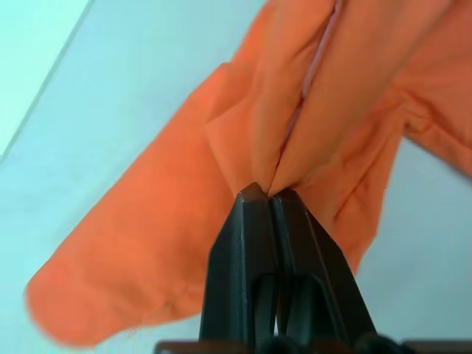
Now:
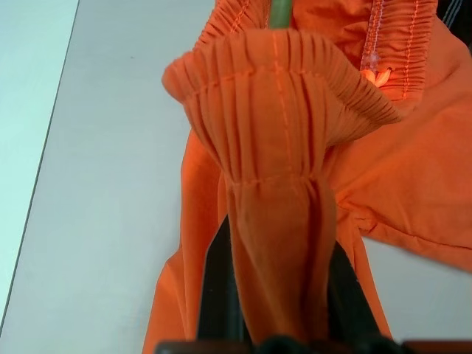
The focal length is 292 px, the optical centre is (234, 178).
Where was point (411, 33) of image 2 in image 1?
out of view
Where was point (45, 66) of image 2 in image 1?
out of view
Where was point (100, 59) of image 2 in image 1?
out of view
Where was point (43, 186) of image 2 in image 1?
out of view
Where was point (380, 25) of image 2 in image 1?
out of view
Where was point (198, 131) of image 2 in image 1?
moved
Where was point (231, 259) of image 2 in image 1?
on the gripper
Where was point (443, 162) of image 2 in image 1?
out of view
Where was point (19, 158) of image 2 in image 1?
out of view
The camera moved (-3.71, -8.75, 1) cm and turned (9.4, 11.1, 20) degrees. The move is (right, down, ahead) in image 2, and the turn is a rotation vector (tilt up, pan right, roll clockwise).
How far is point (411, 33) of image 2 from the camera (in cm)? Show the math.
In image 1: out of view, so can't triangulate
Depth ≈ 10.9 cm
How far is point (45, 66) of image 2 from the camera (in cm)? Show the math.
In image 1: out of view, so can't triangulate
Depth ≈ 30.8 cm
